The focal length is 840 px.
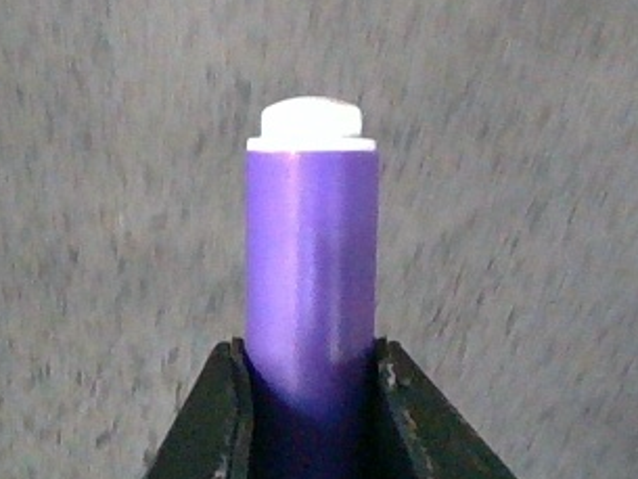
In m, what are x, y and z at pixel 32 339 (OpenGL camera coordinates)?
(-0.071, -0.025, -0.202)

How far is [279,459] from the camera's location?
0.298 ft

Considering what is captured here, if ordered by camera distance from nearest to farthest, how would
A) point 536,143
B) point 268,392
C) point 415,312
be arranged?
1. point 268,392
2. point 415,312
3. point 536,143

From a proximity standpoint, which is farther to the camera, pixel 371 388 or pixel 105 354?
pixel 105 354

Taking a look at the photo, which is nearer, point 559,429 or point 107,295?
point 107,295

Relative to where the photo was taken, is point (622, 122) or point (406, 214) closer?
point (406, 214)

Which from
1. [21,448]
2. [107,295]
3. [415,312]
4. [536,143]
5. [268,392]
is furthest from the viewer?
[536,143]

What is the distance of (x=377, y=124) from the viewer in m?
0.26

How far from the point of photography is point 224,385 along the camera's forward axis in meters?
0.09

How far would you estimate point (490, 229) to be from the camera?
259 millimetres

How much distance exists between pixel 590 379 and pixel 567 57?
11.3 cm

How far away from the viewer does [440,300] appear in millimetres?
244

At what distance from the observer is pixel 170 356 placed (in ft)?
0.69

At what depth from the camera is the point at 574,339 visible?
253 mm

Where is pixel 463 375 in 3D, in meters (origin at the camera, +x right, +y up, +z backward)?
(0.039, -0.037, -0.237)

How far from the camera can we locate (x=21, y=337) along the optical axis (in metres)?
0.20

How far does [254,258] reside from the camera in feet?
0.30

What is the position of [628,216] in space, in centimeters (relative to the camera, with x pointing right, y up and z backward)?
(9.8, 0.8, -27.8)

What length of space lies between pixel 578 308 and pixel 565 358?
17 mm

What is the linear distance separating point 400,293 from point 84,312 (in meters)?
0.09

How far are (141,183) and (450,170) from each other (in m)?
0.10
